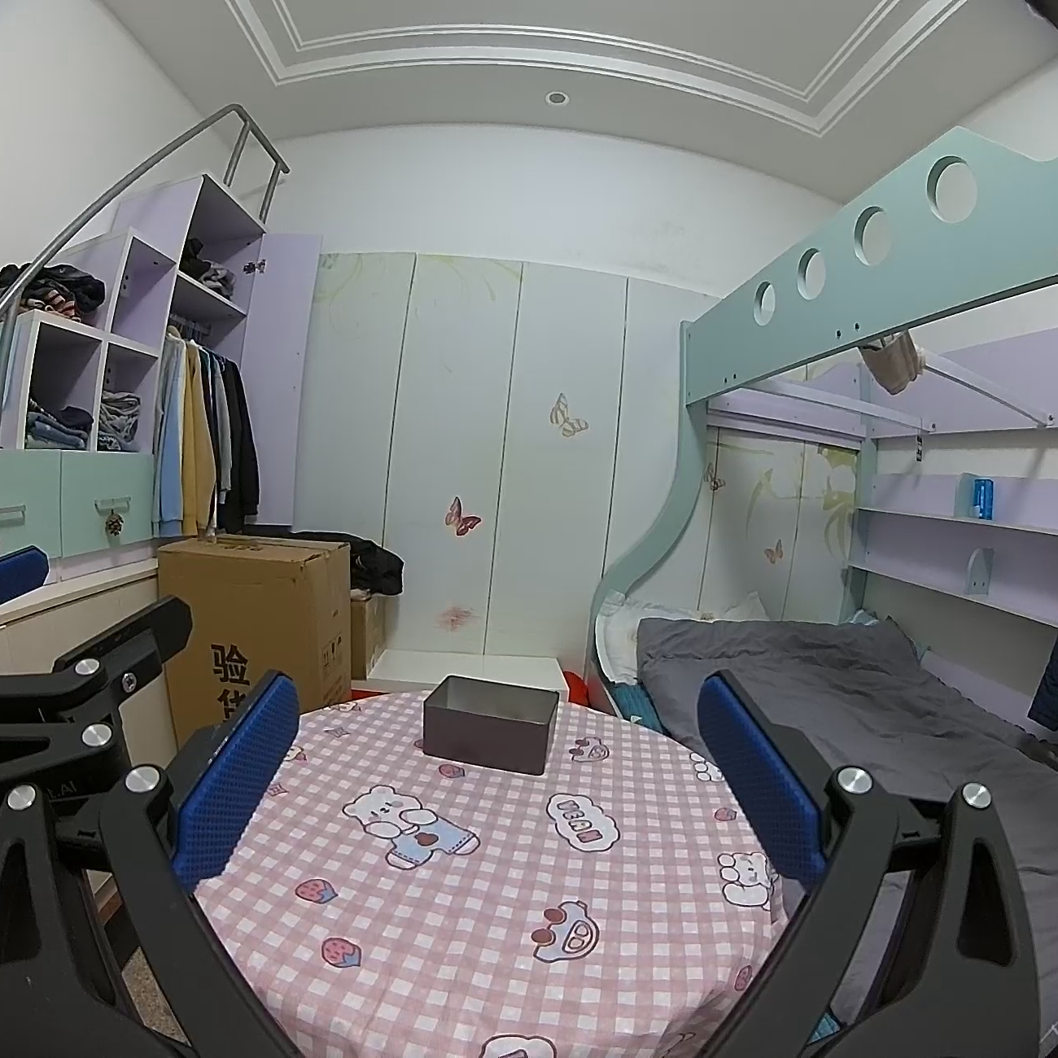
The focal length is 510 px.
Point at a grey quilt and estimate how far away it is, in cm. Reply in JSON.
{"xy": [853, 684], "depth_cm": 114.1}
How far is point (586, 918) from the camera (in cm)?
29.4
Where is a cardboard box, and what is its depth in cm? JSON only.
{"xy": [369, 611], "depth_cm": 151.3}
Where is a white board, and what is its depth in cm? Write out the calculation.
Location: (450, 417)
Edges: (390, 449), (501, 460)
Span in pixels = √((501 − 390)² + (460 − 449)²) = 112 px
True span ≈ 39.6 cm
Depth = focal length × true span / span in pixels = 510 × 39.6 / 112 = 180.3 cm
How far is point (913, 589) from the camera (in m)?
1.418
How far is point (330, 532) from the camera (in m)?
1.757
